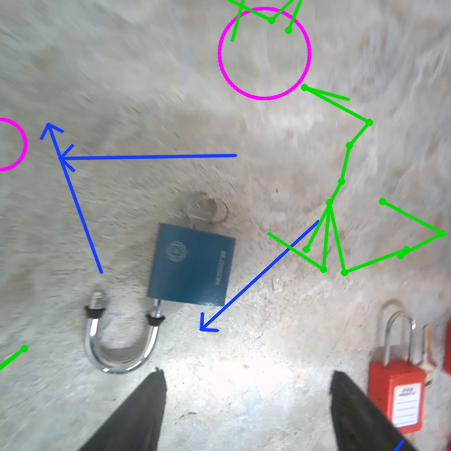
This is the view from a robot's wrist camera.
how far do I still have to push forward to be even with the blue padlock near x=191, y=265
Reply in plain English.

58mm forward.

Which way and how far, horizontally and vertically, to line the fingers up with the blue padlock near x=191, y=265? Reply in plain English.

Jog 28mm left and 13mm up.

